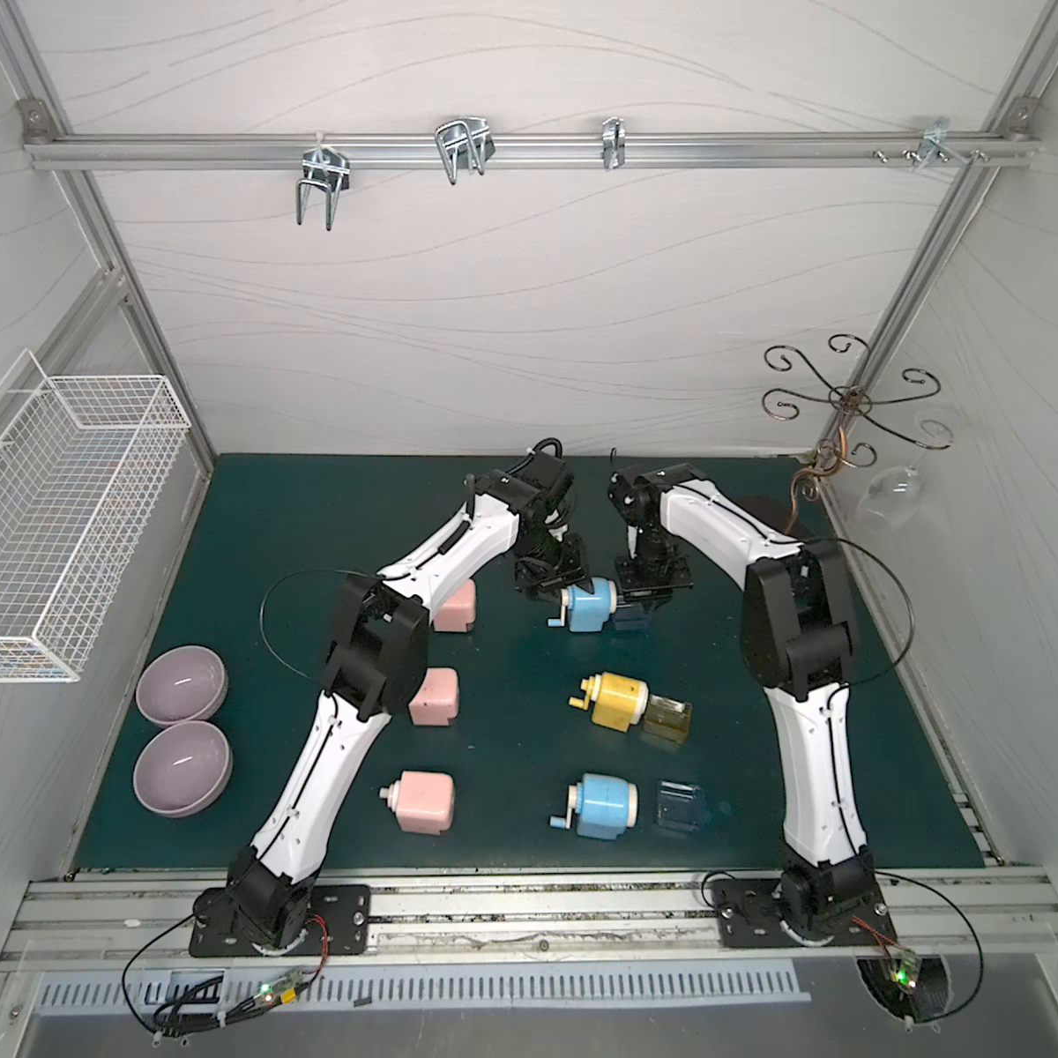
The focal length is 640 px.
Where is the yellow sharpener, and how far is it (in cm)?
(617, 701), 85.1 cm
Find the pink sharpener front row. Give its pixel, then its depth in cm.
(423, 801), 77.2 cm
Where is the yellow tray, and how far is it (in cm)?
(667, 721), 90.7 cm
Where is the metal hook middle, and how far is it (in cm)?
(459, 143), 78.7 cm
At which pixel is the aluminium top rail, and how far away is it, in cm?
(1015, 149), 79.9 cm
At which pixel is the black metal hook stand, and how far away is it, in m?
(853, 405), 0.864 m
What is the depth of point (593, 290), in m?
0.99
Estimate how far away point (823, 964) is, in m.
0.72
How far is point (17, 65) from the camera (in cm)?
74.6
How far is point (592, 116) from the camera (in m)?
0.81
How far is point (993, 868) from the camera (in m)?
0.81
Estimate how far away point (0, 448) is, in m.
0.70
